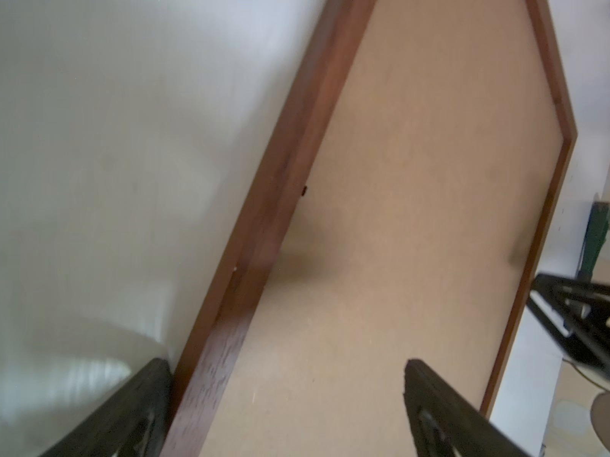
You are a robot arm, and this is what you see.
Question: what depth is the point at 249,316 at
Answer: Depth: 4.0 inches.

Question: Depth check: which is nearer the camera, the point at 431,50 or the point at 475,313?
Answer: The point at 431,50 is closer.

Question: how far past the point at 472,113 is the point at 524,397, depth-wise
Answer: by 8.9 inches

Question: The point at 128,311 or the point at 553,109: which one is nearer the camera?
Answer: The closer one is the point at 128,311.

